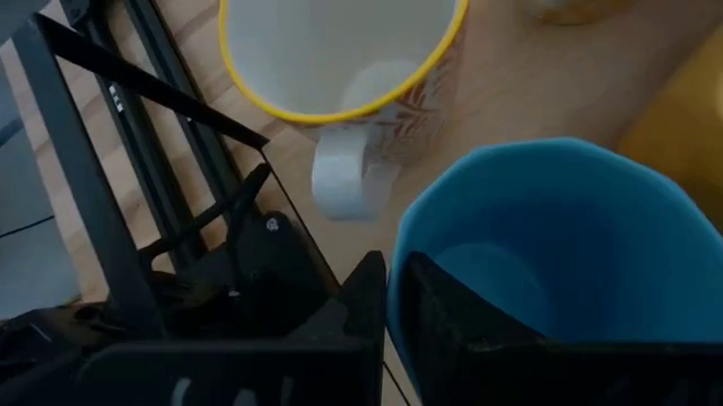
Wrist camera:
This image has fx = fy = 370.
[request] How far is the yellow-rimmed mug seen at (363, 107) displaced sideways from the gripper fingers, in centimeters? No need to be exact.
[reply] left by 1 cm
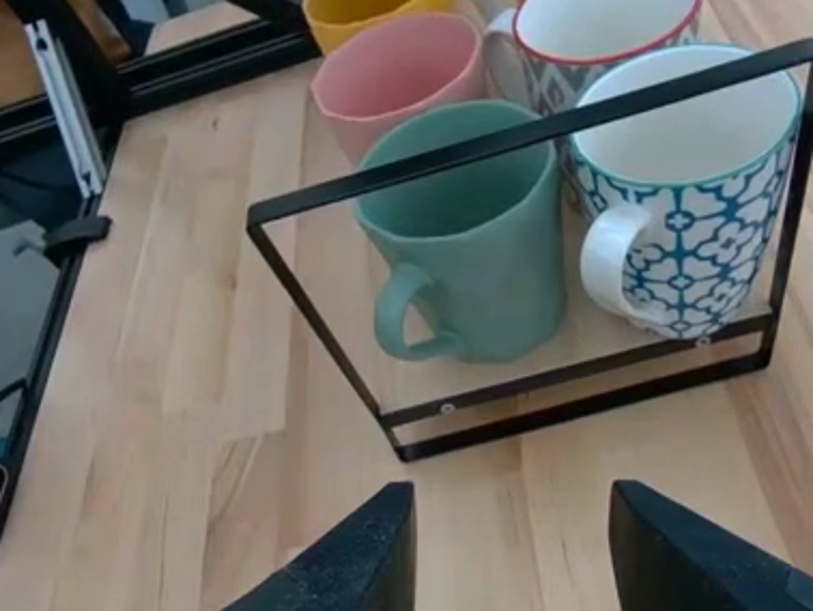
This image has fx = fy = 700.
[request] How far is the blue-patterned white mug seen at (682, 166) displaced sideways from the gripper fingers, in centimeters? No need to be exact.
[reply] right by 7 cm
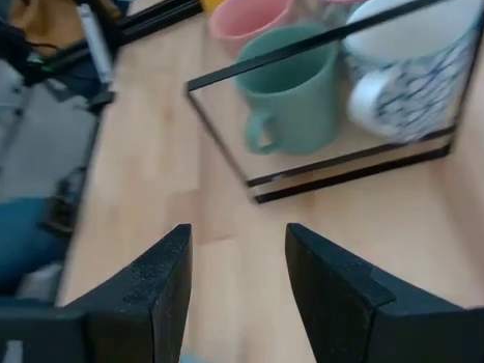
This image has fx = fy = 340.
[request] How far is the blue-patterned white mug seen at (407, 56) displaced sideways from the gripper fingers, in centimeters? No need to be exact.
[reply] right by 12 cm
